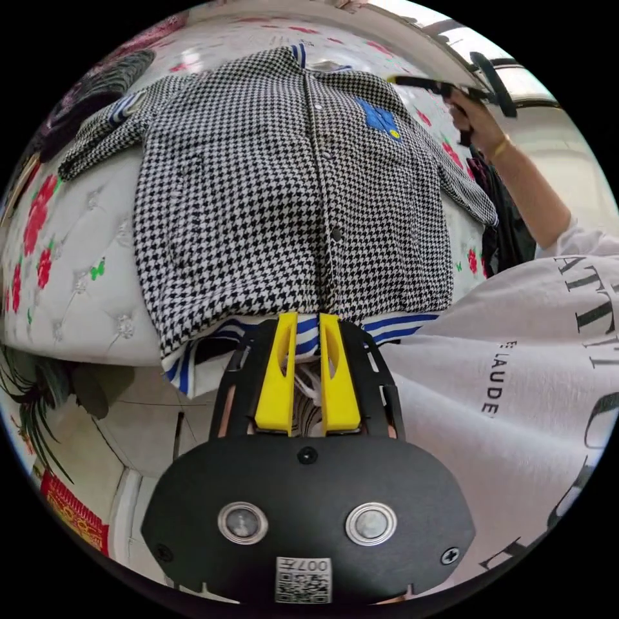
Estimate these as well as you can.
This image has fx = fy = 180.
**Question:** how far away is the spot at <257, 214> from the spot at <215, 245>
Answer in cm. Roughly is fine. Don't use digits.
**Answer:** six centimetres

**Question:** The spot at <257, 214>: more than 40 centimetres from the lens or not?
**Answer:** no

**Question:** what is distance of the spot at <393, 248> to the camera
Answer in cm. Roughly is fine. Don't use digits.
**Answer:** twenty-seven centimetres

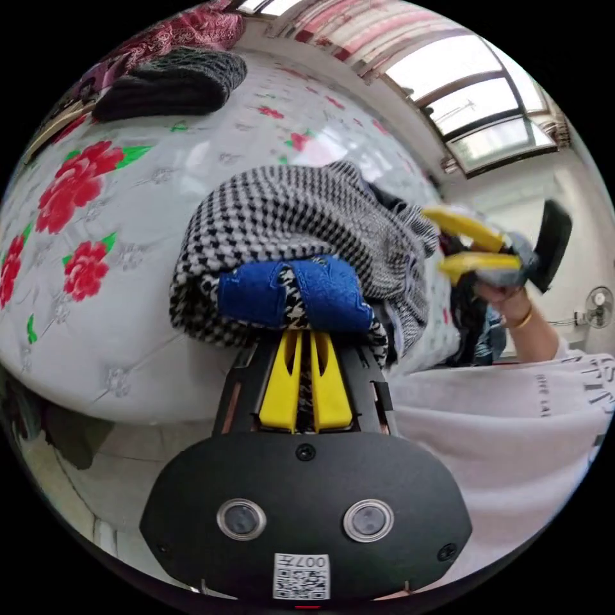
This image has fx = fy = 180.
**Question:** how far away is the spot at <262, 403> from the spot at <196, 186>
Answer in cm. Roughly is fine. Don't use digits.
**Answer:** thirty-three centimetres

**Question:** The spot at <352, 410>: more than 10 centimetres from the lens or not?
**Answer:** no

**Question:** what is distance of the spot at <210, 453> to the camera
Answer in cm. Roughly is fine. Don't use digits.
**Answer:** four centimetres

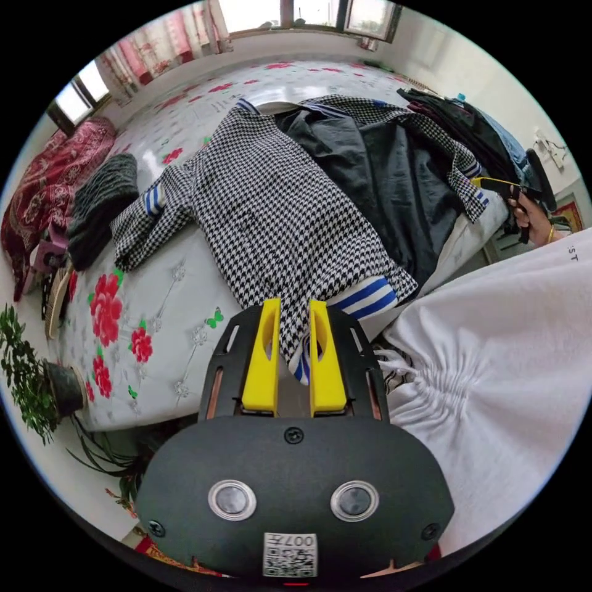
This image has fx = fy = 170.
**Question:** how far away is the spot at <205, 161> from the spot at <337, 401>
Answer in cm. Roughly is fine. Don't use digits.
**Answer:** forty-nine centimetres

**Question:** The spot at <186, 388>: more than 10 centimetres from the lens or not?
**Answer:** yes

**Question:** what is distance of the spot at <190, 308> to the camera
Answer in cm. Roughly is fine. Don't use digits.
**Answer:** thirty centimetres

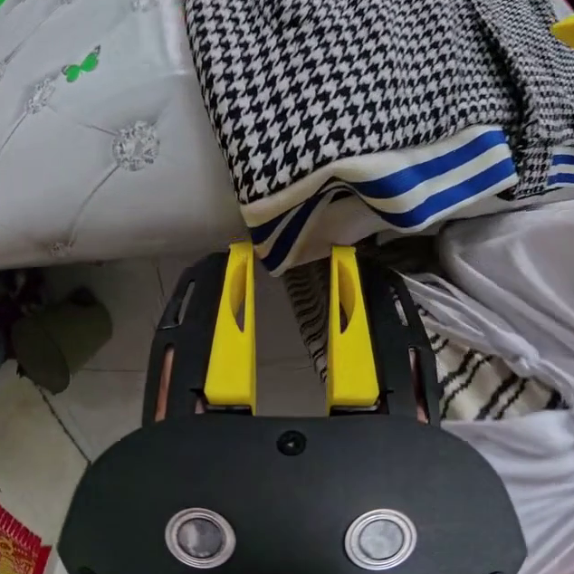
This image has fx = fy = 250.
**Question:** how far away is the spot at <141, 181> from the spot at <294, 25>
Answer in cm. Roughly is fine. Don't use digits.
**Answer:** fifteen centimetres

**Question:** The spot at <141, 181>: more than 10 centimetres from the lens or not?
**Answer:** yes

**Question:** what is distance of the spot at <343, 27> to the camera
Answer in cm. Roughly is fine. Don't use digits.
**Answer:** ten centimetres

